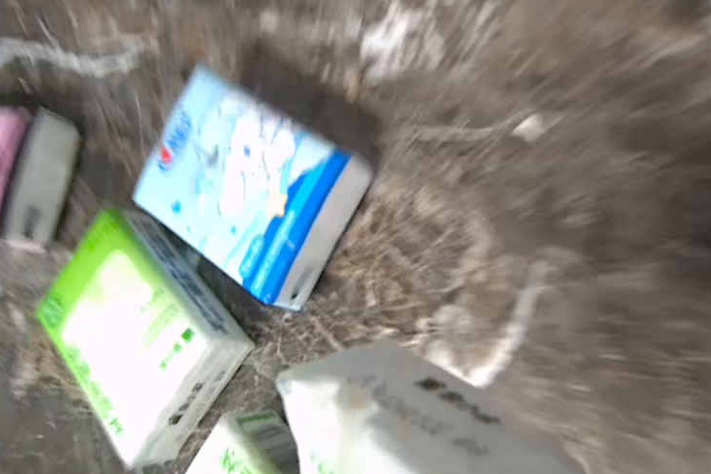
To shove the blue cartoon pack toward the middle of the image, which side of it do you press on, left or right? -> left
Is the blue cartoon pack closest to the left or right edge of the photo? -> left
In normalised coordinates running from -1 at the left edge to +1 at the right edge, is the storage box at (144, 333)'s horizontal coordinate positive or negative? -> negative
